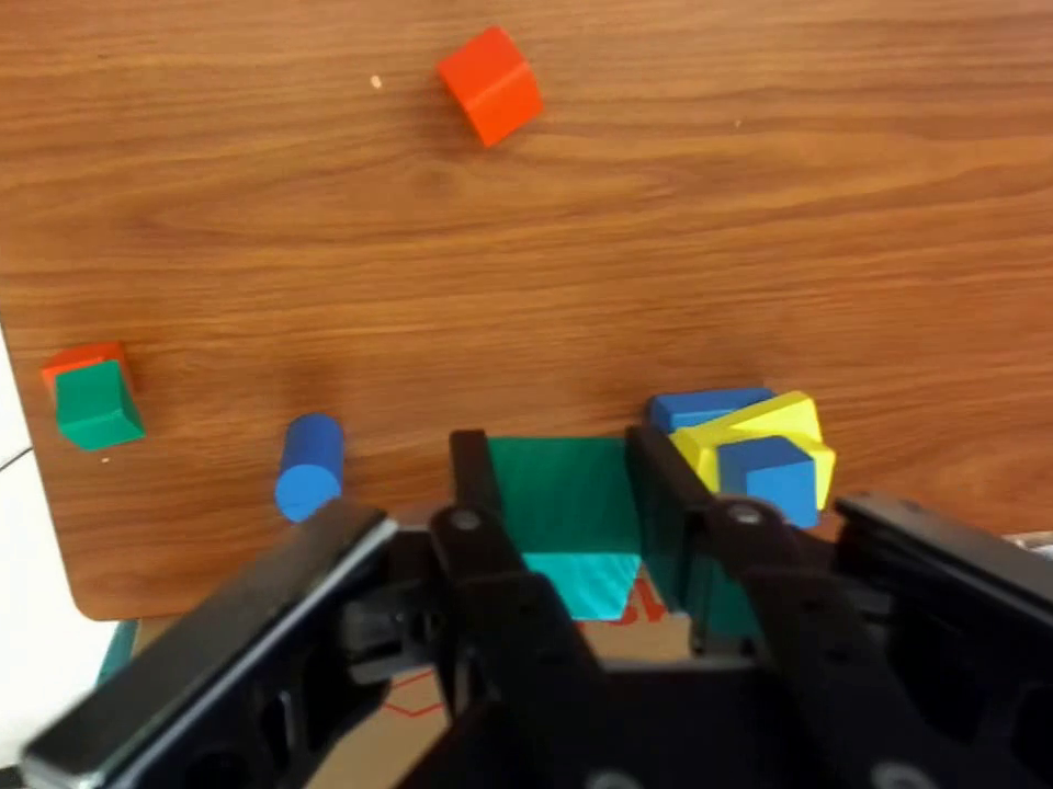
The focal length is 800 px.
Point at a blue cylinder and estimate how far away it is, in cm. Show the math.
Pixel: (312, 458)
Edge pixels: (281, 463), (343, 474)
Size in pixels = √((343 − 281)² + (474 − 463)²) = 63 px
True size ≈ 2.8 cm
Depth = focal length × true size / size in pixels = 800 × 2.8 / 63 = 35.6 cm
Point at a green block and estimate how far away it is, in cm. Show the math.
Pixel: (97, 414)
Edge pixels: (85, 367), (106, 447)
Size in pixels = √((106 − 85)² + (447 − 367)²) = 83 px
True size ≈ 3.6 cm
Depth = focal length × true size / size in pixels = 800 × 3.6 / 83 = 34.7 cm
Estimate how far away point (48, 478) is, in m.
0.400
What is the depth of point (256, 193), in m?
0.362
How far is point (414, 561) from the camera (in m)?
0.119
